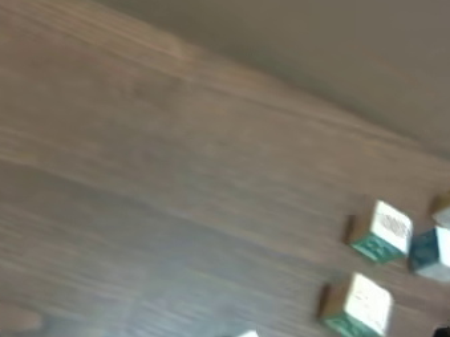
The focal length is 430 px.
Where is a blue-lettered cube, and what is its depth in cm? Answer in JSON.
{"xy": [441, 259], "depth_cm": 31.4}
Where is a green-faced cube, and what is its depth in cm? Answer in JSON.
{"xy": [356, 311], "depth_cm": 27.1}
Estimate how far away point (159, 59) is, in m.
0.352
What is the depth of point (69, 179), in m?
0.282
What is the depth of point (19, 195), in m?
0.266
